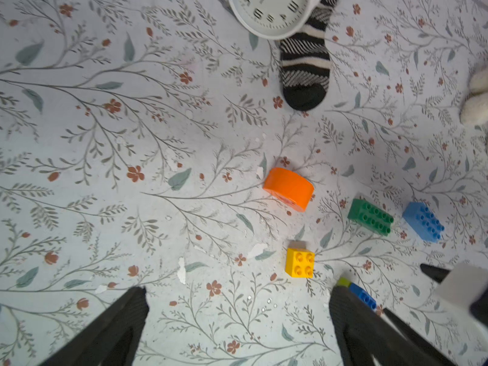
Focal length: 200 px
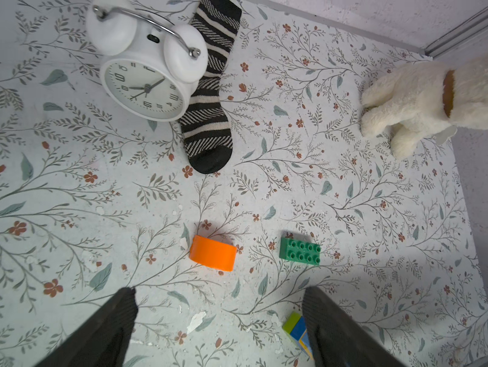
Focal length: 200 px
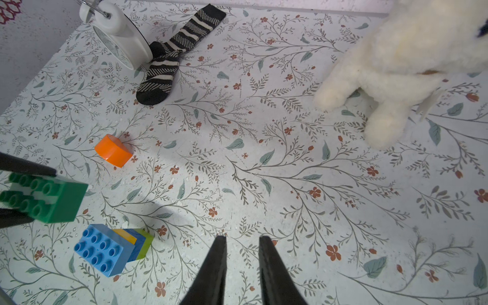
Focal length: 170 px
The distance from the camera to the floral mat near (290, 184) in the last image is 275 mm.
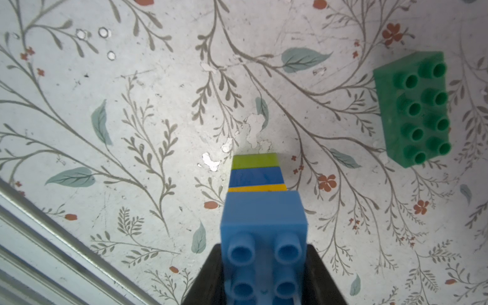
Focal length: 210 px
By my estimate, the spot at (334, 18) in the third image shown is 387 mm from the camera.
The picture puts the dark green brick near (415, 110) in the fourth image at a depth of 117 mm.
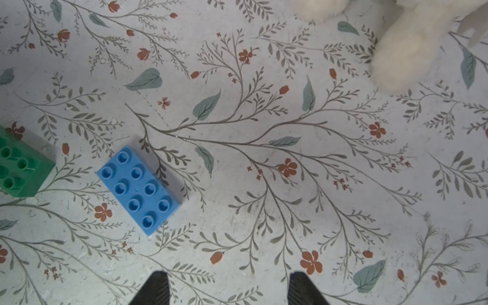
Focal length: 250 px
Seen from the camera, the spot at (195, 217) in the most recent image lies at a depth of 214 mm.
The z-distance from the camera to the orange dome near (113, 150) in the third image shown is 321 mm.
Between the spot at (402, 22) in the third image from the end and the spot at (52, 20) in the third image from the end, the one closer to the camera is the spot at (402, 22) in the third image from the end.
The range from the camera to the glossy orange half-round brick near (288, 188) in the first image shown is 256 mm.
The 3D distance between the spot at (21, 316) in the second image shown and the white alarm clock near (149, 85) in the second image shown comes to 280 mm.
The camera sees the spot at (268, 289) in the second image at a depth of 324 mm.
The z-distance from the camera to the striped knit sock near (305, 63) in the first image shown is 288 mm.
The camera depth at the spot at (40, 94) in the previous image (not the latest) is 142 mm.
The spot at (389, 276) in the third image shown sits 216 mm from the camera.
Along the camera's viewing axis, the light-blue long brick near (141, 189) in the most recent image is 194 mm out.
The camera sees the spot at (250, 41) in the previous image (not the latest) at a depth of 126 mm.
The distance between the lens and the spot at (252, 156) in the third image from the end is 303 mm.
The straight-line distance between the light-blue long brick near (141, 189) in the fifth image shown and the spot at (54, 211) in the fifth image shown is 83 mm.
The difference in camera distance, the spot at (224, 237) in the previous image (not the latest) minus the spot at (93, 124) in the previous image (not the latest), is -75 mm.
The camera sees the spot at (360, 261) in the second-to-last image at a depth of 193 mm.
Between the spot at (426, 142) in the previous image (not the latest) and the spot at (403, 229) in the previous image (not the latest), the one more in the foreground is the spot at (426, 142) in the previous image (not the latest).
